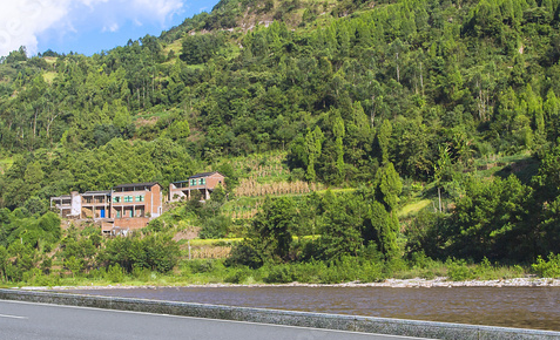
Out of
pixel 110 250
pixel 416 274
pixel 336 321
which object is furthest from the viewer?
pixel 110 250

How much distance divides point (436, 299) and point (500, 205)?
65.1ft

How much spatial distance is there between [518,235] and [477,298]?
62.8ft

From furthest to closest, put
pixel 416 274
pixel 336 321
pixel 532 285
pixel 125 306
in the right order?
pixel 416 274
pixel 532 285
pixel 125 306
pixel 336 321

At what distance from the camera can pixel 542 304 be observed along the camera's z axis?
102 ft

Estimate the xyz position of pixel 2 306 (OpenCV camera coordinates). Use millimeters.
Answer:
(-7163, 3566, 19970)

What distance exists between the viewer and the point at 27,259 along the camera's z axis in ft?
244

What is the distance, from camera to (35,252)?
80.6 m

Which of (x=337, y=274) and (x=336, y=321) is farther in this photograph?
(x=337, y=274)

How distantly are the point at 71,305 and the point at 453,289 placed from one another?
1101 inches

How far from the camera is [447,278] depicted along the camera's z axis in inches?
1945

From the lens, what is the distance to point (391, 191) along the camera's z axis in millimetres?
73169

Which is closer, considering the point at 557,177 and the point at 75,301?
the point at 75,301

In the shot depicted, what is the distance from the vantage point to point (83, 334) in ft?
44.6

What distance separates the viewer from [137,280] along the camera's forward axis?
203 feet

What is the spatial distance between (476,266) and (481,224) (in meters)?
4.60

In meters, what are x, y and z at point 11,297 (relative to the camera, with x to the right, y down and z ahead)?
(-7.73, 3.69, 22.20)

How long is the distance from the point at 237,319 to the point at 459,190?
62.7m

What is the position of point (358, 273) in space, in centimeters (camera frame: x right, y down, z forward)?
(573, 756, 5418)

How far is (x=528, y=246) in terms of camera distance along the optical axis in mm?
52185

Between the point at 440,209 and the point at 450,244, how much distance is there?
1497 cm

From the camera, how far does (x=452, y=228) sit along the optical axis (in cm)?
5814

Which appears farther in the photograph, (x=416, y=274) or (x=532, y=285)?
(x=416, y=274)
